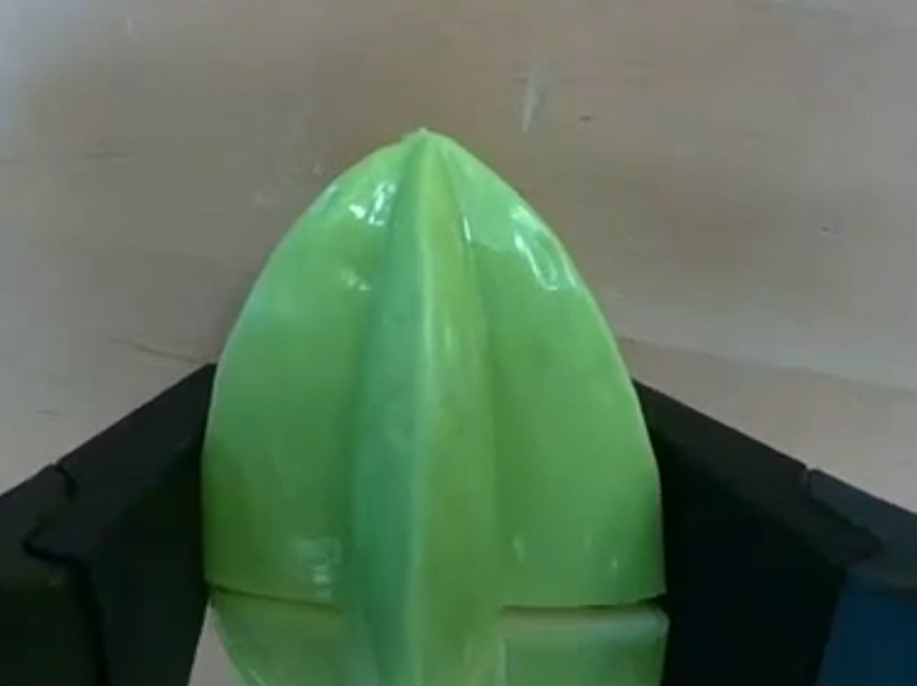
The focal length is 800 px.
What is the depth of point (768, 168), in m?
0.095
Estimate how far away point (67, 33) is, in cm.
9.5
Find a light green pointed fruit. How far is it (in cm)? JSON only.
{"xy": [431, 478], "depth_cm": 7.5}
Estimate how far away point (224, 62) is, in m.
0.095
